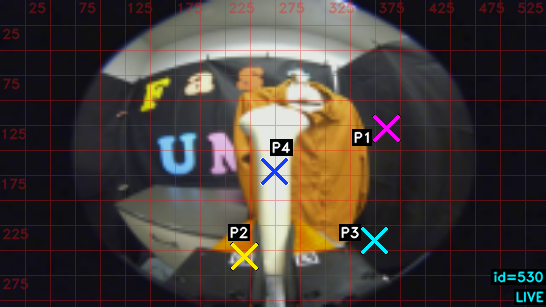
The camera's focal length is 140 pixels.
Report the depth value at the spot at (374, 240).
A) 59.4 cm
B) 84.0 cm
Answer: A) 59.4 cm
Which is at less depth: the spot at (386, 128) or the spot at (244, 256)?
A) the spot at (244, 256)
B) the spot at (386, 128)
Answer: A) the spot at (244, 256)
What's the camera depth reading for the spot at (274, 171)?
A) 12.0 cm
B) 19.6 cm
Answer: A) 12.0 cm
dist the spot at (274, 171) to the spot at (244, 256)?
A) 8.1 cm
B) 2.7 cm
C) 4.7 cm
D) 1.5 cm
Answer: A) 8.1 cm
